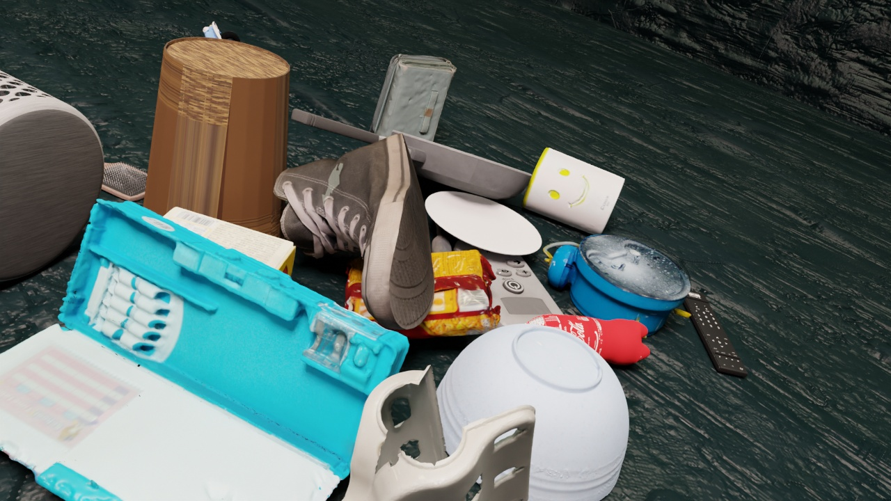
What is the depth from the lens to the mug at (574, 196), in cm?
81.1
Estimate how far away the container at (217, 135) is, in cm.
57.3
